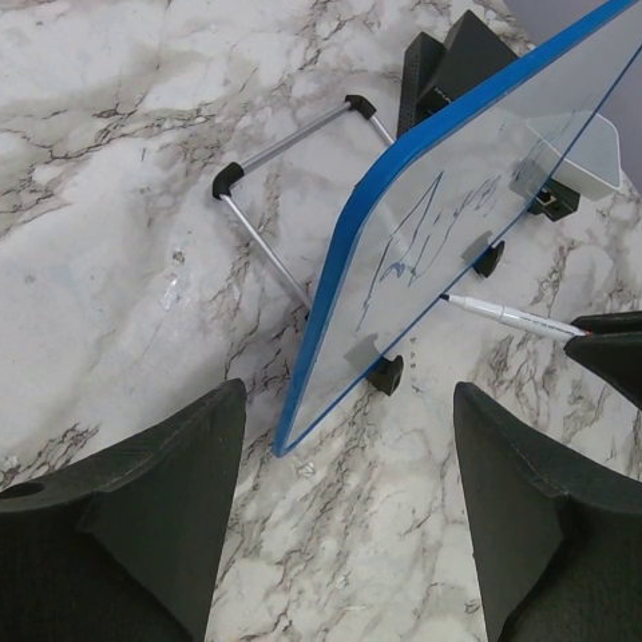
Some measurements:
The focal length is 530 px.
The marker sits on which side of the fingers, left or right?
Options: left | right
right

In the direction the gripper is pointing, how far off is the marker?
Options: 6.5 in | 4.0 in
4.0 in

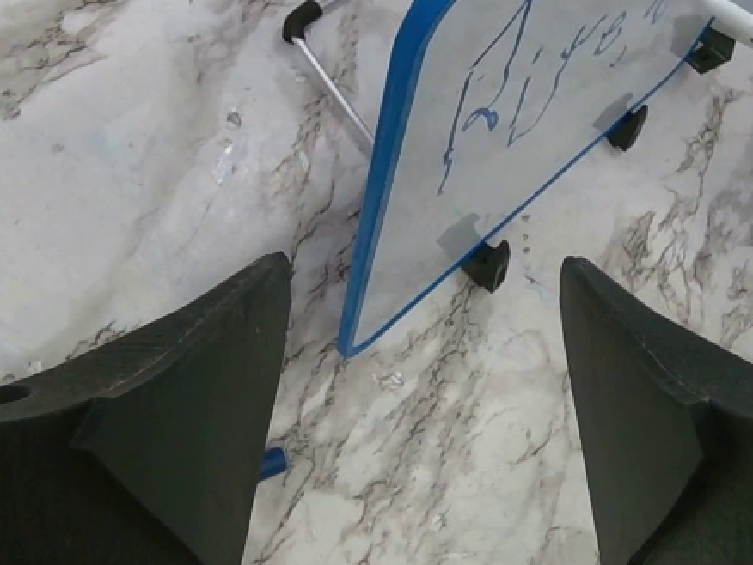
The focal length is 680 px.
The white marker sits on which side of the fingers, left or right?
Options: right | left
right

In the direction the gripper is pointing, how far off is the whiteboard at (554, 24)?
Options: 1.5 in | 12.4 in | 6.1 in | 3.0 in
3.0 in

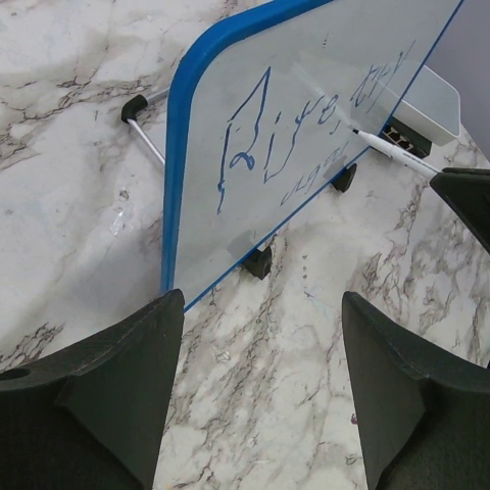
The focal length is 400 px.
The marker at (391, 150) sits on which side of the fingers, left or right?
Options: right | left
right

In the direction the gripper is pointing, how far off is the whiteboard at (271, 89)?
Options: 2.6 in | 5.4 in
2.6 in

